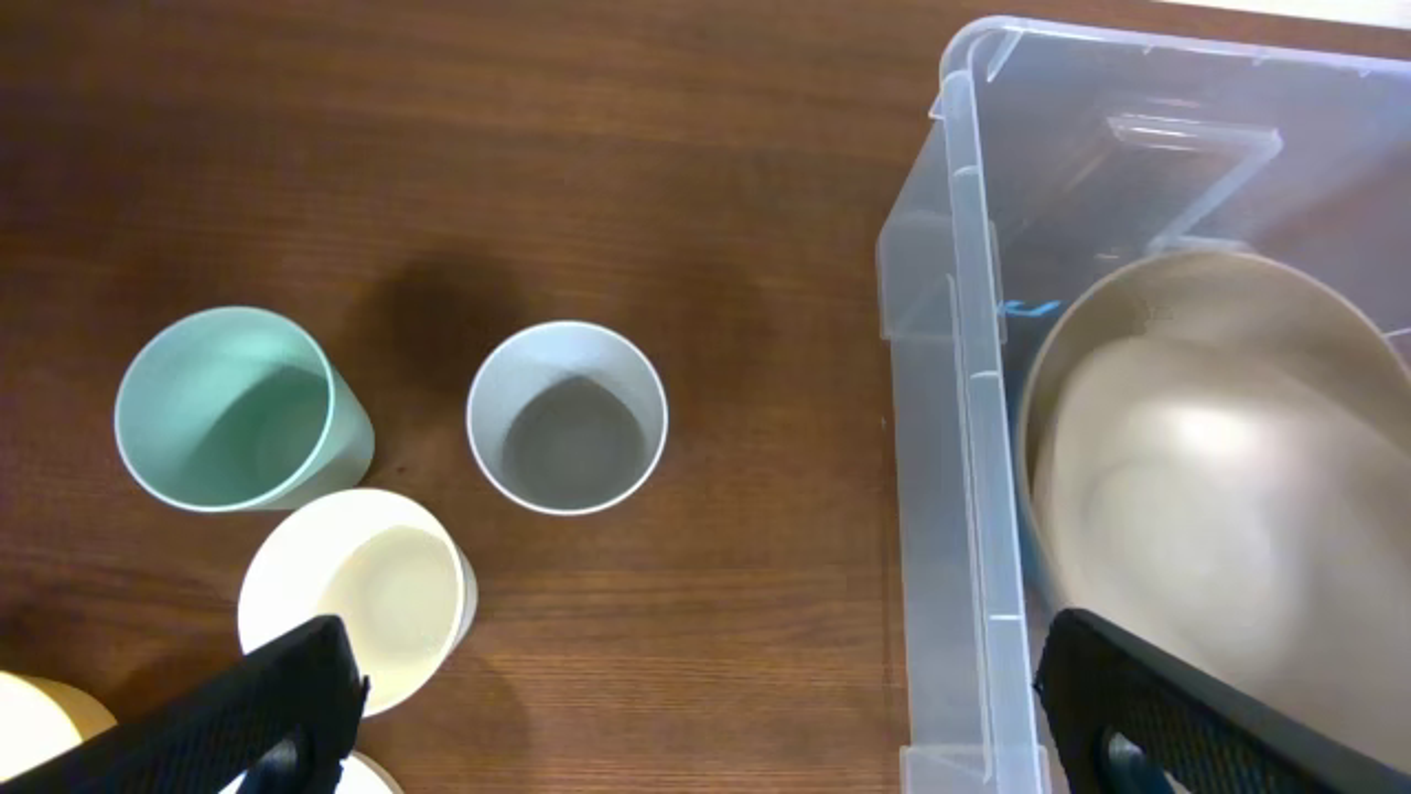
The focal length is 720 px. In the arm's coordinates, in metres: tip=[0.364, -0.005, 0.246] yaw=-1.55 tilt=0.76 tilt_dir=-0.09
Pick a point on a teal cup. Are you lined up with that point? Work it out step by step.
Teal cup: pixel (243, 428)
Going straight down, the gripper lands at: (643, 627)
Gap right in the image ≈ -0.189 m
Gap up in the image ≈ 0.085 m
Image right, in the arm's axes = (cos(yaw), sin(yaw)) = (cos(-1.55), sin(-1.55)) = (0.021, -1.000)
Image up, in the arm's axes = (-sin(yaw), cos(yaw)) = (1.000, 0.021)
Move = gap right × image right + gap up × image up = -0.189 × (0.021, -1.000) + 0.085 × (1.000, 0.021) = (0.081, 0.191) m
Target = tip + move = (0.364, -0.005) + (0.081, 0.191) = (0.445, 0.186) m
Distance to move = √(0.081² + 0.191²) = 0.207 m
Lined up (within 0.02 m)? 0.207 ≥ 0.02, so no
